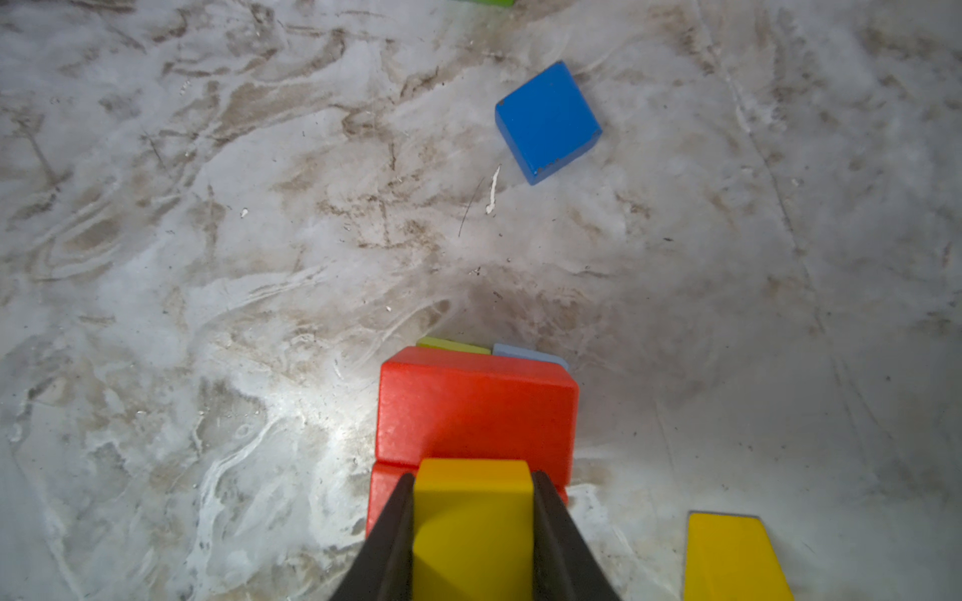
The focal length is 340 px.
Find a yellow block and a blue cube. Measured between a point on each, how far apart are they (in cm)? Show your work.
Yellow block: at (729, 556), depth ~ 13.0 cm
Blue cube: at (546, 121), depth ~ 12.6 cm
Gap in the image plane ~ 17.1 cm
Depth gap = 13.0 - 12.6 = 0.4 cm
Distance = sqrt(gap in the image plane**2 + depth gap**2) = sqrt(17.1**2 + 0.4**2) = 17.1 cm
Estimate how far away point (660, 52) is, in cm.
13.6
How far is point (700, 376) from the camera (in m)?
0.139
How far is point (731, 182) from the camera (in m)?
0.136
